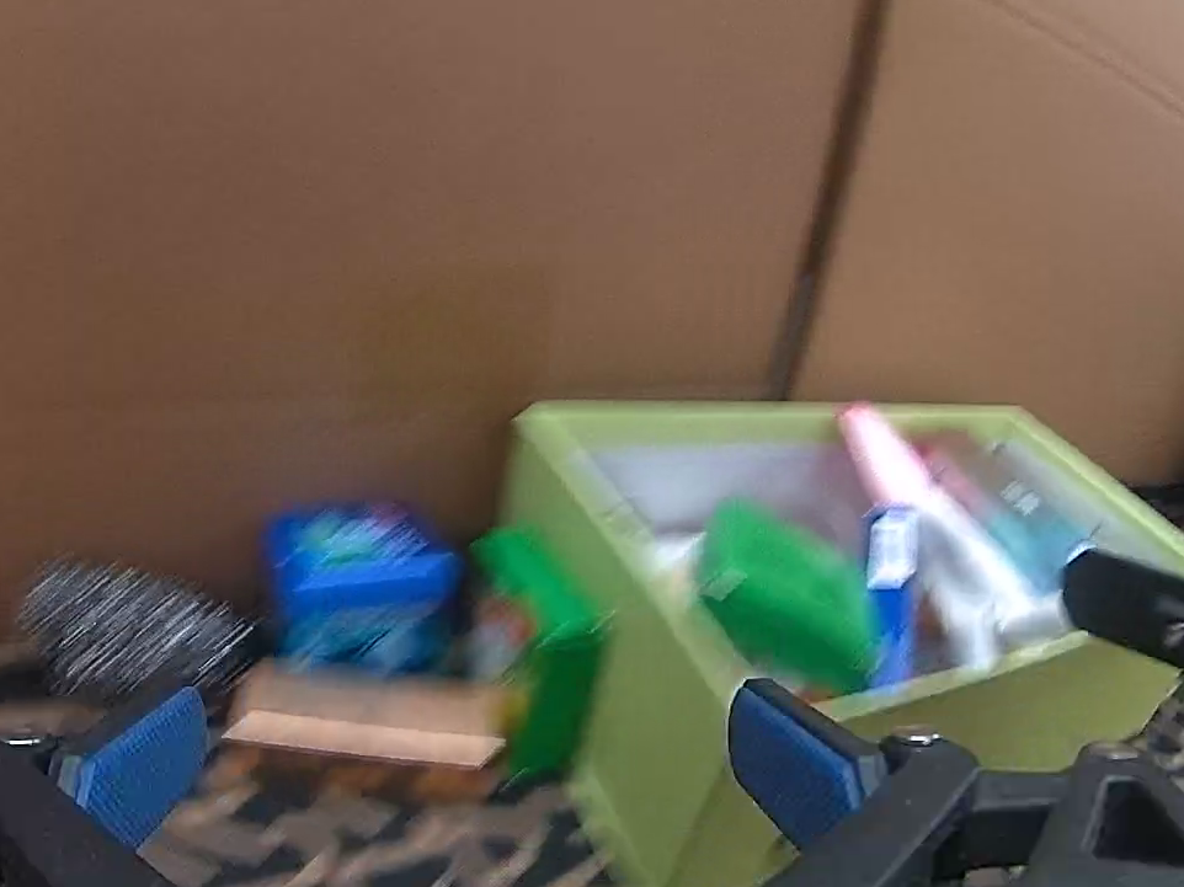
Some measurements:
> The blue box near <364, 586> is how far from the camera?
a: 6.4in
b: 11.2in
c: 3.7in
b: 11.2in
> What depth would a depth sensor at the camera report for the lime-green box near <590, 518>?
a: 11.0in
b: 23.0in
c: 5.2in
a: 11.0in
> Would the blue box near <364, 586> go between two walls 1in apart?
a: No
b: Yes
a: No
